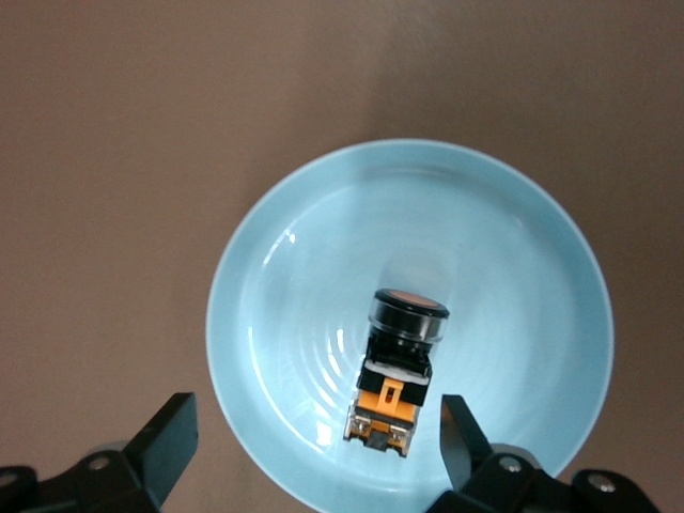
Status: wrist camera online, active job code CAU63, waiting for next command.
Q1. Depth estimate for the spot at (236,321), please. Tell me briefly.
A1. 8.1 in.

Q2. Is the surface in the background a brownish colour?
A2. Yes, it is brownish

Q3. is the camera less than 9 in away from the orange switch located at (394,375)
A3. yes

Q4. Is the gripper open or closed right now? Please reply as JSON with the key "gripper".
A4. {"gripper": "open"}

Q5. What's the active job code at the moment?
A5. The active job code is CAU63.

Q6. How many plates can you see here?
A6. Just one

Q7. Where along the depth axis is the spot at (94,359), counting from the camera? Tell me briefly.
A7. Somewhere near 9.0 in.

